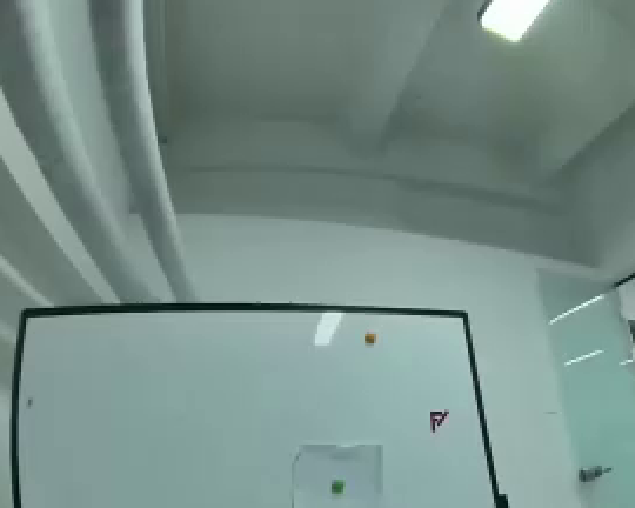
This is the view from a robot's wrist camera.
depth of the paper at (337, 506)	71.4 cm
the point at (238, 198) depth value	214.9 cm
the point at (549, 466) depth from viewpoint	138.3 cm
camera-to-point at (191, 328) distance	90.7 cm
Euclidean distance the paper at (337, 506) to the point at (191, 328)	54.4 cm
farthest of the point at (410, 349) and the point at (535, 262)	the point at (535, 262)
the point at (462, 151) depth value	274.9 cm
